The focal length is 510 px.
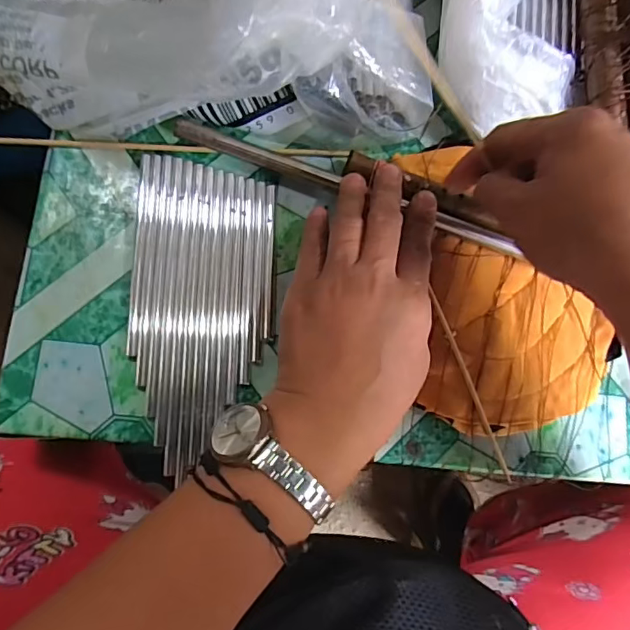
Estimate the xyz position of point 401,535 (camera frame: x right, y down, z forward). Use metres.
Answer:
(0.150, 0.383, 0.878)

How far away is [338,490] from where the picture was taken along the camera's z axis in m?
0.24

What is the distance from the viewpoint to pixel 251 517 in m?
0.22

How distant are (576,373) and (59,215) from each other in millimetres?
331

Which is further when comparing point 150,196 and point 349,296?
point 150,196

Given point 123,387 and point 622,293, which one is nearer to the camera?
point 622,293

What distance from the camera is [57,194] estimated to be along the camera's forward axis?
1.009ft

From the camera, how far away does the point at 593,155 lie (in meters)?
0.21

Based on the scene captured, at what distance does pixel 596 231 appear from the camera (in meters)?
0.20

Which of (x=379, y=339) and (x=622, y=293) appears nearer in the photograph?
(x=622, y=293)

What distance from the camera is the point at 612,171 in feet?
0.69

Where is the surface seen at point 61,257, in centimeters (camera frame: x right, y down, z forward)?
(-15.1, -3.4, 30.1)

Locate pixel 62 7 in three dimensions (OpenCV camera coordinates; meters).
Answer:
(-0.135, -0.164, 0.270)

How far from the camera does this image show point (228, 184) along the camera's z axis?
1.037 feet

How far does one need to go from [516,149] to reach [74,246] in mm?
252

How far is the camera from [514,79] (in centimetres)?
29.7

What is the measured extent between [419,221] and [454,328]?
6.8 centimetres

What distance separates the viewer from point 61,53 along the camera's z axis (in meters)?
0.26

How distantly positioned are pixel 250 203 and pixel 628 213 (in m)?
0.20

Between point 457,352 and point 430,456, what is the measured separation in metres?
0.06

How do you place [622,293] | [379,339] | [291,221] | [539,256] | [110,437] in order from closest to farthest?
[622,293] → [539,256] → [379,339] → [110,437] → [291,221]

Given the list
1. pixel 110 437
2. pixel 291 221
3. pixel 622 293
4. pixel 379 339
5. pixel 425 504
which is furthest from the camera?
pixel 425 504

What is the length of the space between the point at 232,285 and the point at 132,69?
128 mm
